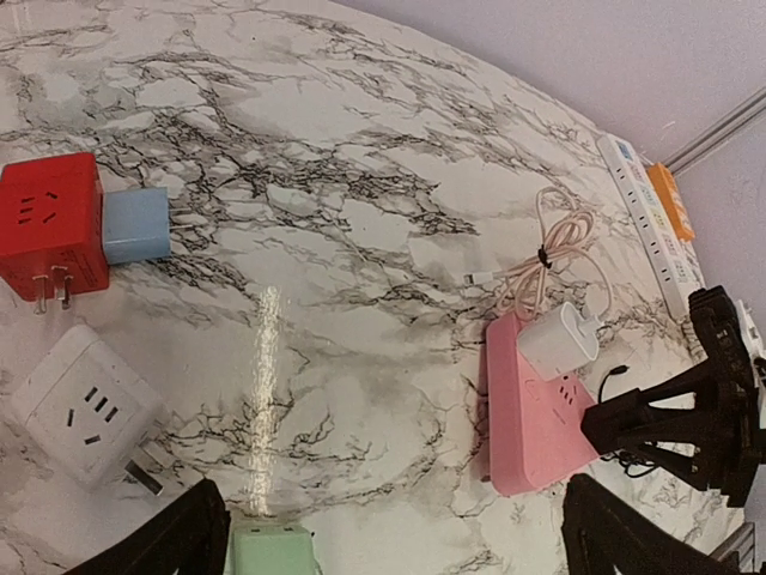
**Question:** Placing cropped thumbnails of the red cube adapter and the white plug at (559, 342) side by side in their original left-to-right order, which would be at the right end, the red cube adapter or the white plug at (559, 342)?
**Answer:** the white plug

**Question:** If an object at the centre and the pale blue plug at (137, 221) were listed from left to right, would the pale blue plug at (137, 221) be listed after or before the centre object?
**Answer:** before

**Question:** If the aim is to nudge the white plug at (559, 342) so it ends up further from the red cube adapter, should the gripper contact the white plug at (559, 342) on its left or right side from the camera's perspective?
**Answer:** left

**Question:** After exchanging the positions of the white plug at (559, 342) and the red cube adapter, would the camera see the red cube adapter as the more distant of the two?
**Answer:** yes

